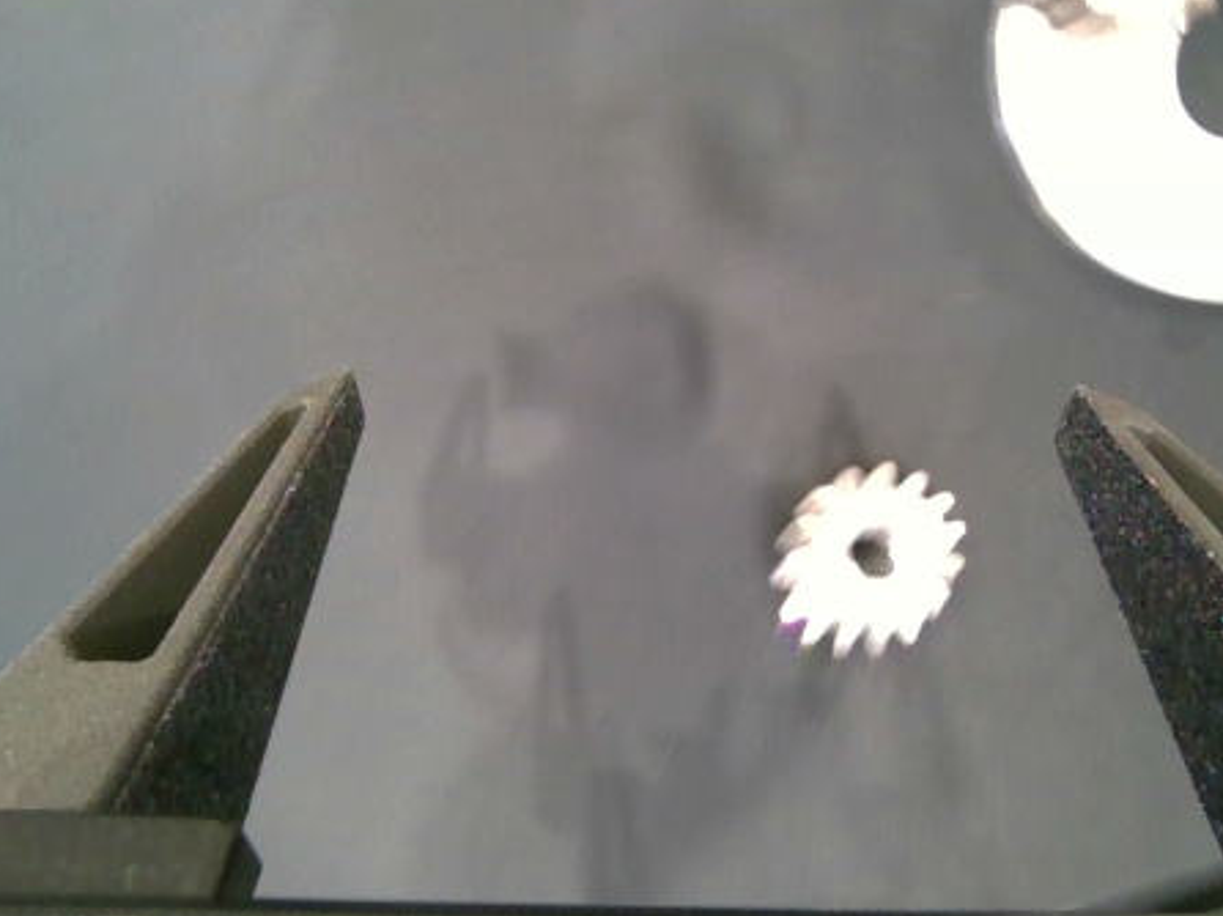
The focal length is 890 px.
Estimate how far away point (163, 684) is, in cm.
7.3
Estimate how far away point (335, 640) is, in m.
0.269
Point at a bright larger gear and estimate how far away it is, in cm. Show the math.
Pixel: (870, 563)
Edges: (782, 560), (963, 560)
Span in the image = 963 − 782 = 181 px
True span ≈ 5.3 cm
Distance from the camera = focal length × true span / span in the image = 890 × 5.3 / 181 = 26.1 cm
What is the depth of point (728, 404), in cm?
26.6
